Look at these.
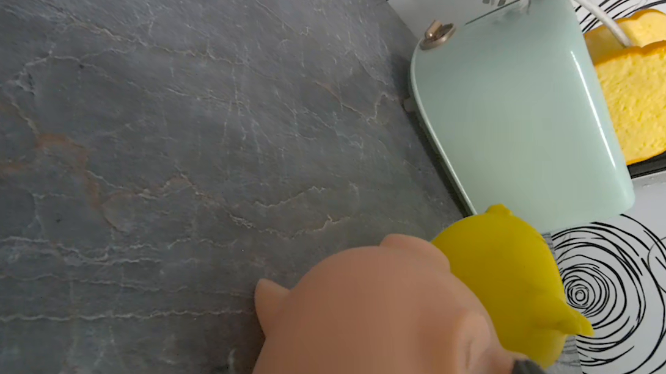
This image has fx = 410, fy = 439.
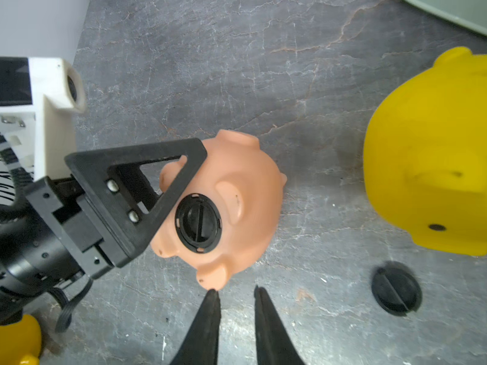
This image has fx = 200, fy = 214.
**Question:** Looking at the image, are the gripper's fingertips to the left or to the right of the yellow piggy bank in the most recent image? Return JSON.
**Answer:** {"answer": "left"}

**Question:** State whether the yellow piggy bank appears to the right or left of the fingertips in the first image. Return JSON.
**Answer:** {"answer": "right"}

